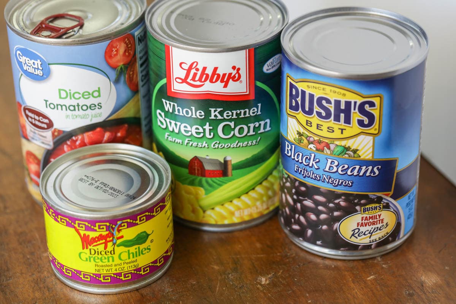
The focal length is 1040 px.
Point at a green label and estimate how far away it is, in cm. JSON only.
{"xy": [218, 129], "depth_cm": 53.5}
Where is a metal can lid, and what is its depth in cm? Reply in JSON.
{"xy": [355, 43], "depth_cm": 52.1}
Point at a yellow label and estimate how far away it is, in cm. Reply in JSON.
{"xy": [110, 244], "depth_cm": 51.1}
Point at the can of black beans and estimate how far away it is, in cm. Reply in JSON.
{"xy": [351, 129], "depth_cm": 50.2}
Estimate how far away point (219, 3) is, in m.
0.562
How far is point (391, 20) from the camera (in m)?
0.534
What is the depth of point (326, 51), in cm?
51.4
